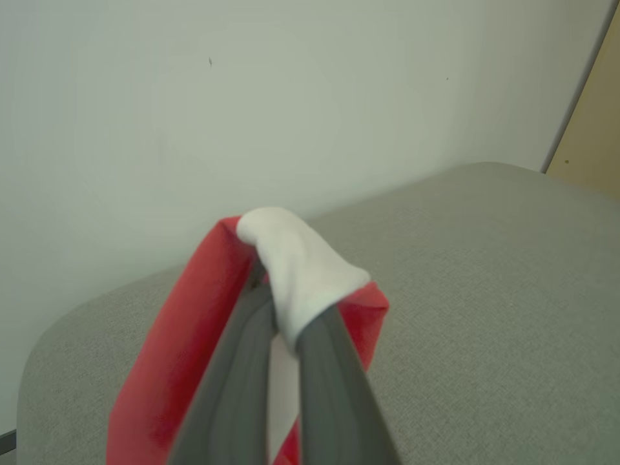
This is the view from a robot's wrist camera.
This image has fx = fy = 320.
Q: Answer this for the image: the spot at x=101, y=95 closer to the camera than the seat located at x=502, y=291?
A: Yep.
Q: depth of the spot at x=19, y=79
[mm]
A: About 265 mm.
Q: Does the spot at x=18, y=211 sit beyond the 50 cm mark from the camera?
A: Nope.
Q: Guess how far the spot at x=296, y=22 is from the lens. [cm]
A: About 38.1 cm.
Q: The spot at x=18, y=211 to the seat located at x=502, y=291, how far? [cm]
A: About 58.8 cm.
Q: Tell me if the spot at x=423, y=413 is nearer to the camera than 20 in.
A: Yep.
